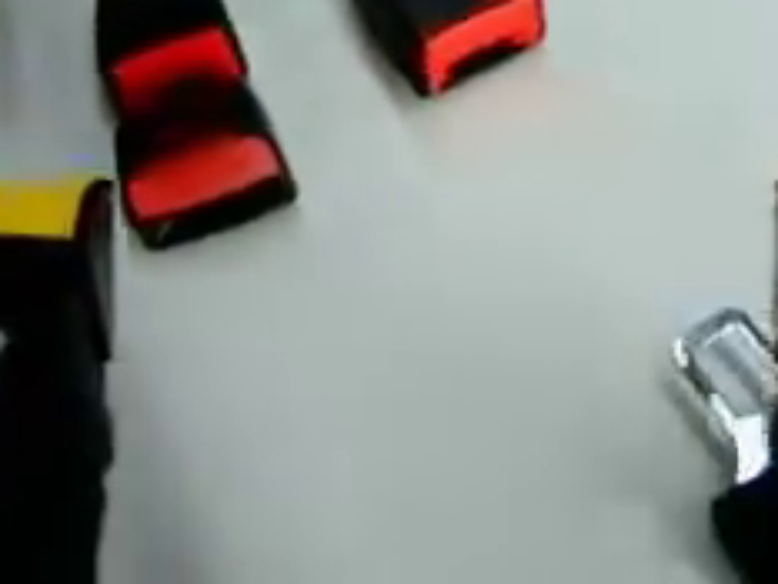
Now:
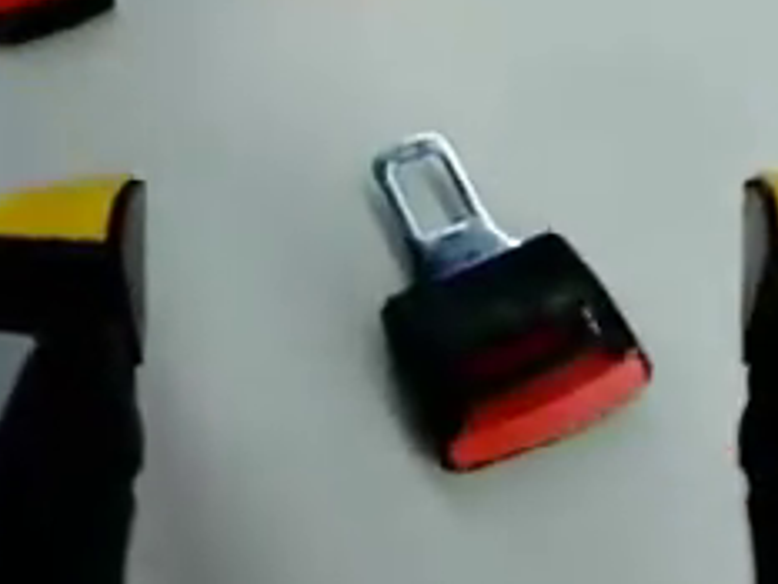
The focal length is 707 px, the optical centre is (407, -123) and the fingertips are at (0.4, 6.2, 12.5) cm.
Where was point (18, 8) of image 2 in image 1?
[181, 211]
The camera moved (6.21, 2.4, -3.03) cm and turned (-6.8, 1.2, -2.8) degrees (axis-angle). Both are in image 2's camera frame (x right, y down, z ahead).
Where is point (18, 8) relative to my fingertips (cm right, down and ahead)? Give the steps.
Same point in image 1: (181, 211)
Lens distortion: too large to triangulate
Depth ≈ 21.4 cm
Right of the camera ≈ -13.4 cm
Down from the camera ≈ 4.5 cm
Offset = (right, down, depth) - fingertips = (-13.4, 4.5, 21.4) - (0.4, 6.2, 12.5) = (-13.8, -1.7, 8.9) cm
Between the fingers? no
